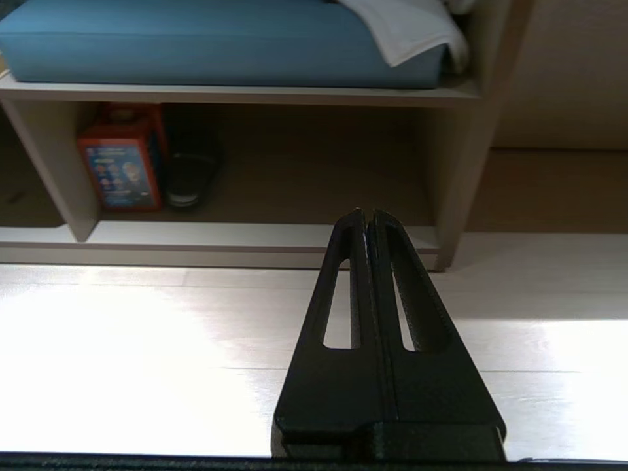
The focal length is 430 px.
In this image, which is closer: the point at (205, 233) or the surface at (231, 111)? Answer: The point at (205, 233).
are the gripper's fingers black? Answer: yes, the gripper's fingers are black.
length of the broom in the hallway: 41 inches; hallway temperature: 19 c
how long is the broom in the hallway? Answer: the broom in the hallway is 41 inches long.
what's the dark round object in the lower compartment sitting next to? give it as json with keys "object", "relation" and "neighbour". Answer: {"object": "dark round object", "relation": "next to", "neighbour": "red and blue box"}
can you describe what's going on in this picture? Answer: a black gripper points towards a low, open wooden unit standing on a pale floor. there's a blue cushion-like block with some light cloth on top, and a red and blue box beside a dark object in the compartment below. bright light falls across parts of the floor.
